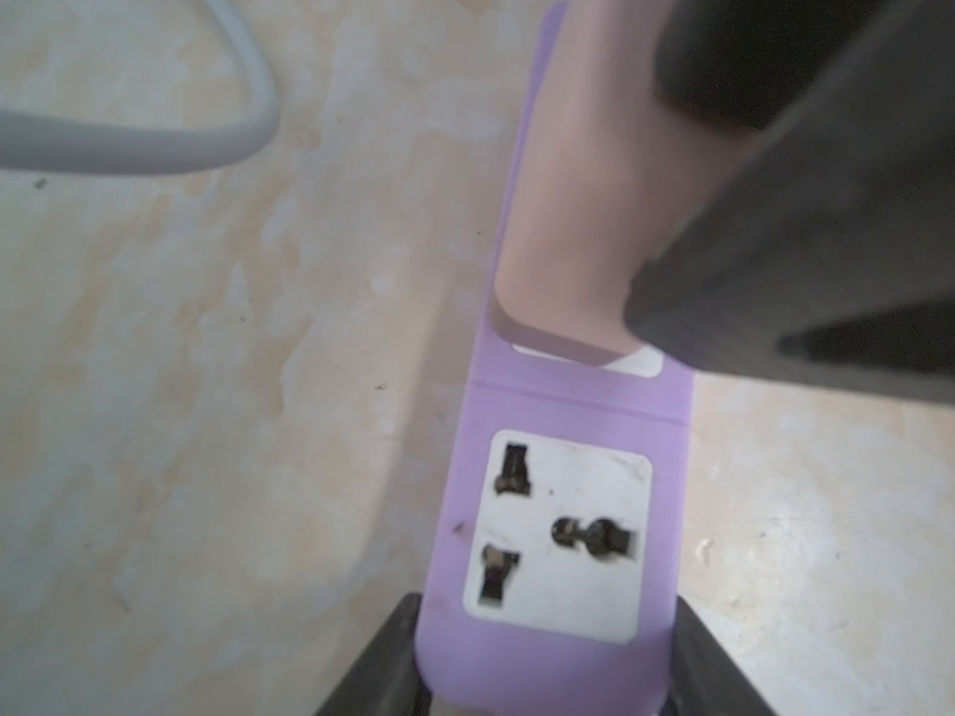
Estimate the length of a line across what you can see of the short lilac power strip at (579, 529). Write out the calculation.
Actual span ≈ 4.3 cm
Edge pixels: (443, 502), (679, 550)
Span in the image = √((679 - 443)² + (550 - 502)²) = 241 px
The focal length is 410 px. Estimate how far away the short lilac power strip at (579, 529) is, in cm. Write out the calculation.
Depth = focal length × actual span / span in the image = 410 × 4.3 / 241 = 7.3 cm
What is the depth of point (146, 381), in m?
0.104
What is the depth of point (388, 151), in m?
0.123
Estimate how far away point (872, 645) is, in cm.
10.1
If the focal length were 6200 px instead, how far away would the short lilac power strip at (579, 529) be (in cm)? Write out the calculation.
Depth = focal length × actual span / span in the image = 6200 × 4.3 / 241 = 110.6 cm
